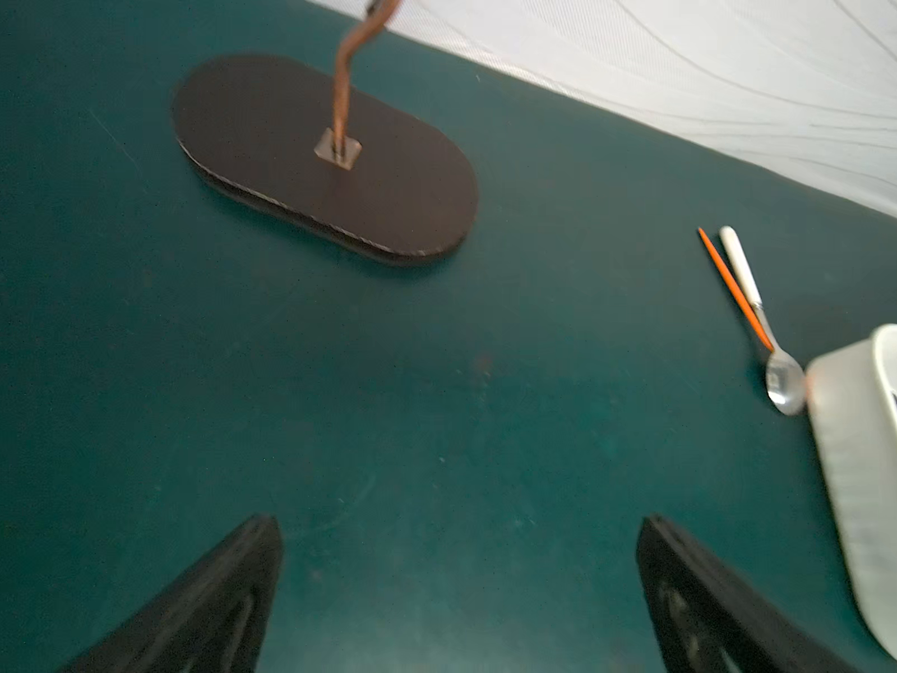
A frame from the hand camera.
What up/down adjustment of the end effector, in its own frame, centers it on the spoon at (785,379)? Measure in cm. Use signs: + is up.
-10.3
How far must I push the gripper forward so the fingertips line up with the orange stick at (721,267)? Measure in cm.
28.9
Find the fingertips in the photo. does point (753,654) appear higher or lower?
Lower.
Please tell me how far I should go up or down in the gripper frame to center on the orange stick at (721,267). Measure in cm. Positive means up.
-2.9
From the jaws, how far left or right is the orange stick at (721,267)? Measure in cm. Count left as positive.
-25.5
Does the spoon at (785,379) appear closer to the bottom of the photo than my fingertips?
No.
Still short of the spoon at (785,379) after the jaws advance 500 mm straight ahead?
No.
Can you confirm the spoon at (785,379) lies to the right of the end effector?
Yes.
